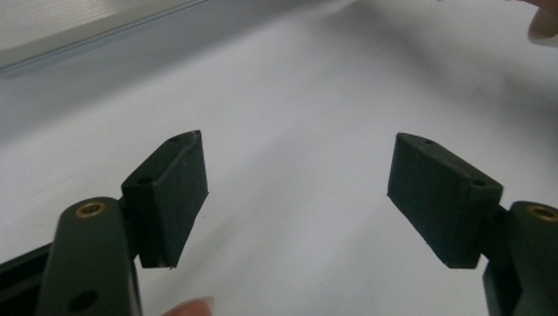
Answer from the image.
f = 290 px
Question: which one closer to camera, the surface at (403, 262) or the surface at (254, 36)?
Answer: surface at (403, 262)

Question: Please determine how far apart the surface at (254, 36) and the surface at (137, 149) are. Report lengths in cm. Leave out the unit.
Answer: 12

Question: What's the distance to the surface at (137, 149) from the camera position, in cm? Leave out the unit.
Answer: 16

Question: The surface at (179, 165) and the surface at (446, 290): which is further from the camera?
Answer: surface at (446, 290)

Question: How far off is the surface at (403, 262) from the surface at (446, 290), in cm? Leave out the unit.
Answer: 3

